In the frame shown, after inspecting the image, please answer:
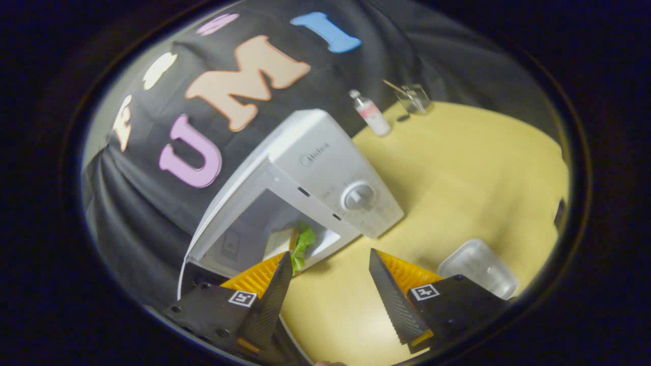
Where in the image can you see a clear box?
(414, 97)

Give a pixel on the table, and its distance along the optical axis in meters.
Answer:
[457, 168], 0.267 meters

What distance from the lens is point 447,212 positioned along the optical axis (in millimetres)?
235

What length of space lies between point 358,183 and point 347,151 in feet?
0.165

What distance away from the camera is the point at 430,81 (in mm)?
502

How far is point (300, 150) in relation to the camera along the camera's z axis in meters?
0.160

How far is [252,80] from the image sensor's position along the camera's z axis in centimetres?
37.3

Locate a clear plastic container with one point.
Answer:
[478, 267]

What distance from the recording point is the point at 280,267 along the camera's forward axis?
4.34 inches

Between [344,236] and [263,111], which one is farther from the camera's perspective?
[263,111]

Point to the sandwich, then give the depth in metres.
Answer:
(289, 243), 0.305 metres

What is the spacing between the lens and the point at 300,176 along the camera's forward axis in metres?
0.175

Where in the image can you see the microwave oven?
[300,188]

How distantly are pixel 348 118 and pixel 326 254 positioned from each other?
1.647 feet

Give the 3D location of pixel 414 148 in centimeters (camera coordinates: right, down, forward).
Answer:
(24.1, -12.0, 39.1)

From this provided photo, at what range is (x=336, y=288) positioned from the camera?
0.269 meters

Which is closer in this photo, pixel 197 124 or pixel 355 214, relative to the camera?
pixel 355 214

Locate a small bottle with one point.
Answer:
(371, 113)

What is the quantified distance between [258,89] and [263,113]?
0.329ft

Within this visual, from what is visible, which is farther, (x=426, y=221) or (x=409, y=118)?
(x=409, y=118)

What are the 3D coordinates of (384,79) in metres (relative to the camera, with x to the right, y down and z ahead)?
(0.221, -0.471, 0.469)

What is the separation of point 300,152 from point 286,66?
18.28 inches

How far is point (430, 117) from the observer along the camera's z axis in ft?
1.375
